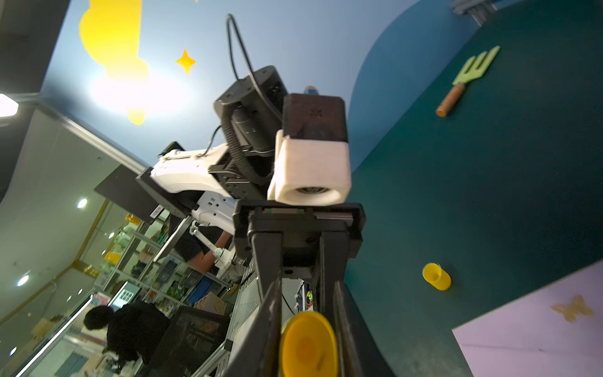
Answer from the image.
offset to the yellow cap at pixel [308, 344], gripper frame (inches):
0.1 left, 0.1 down, 0.7 back
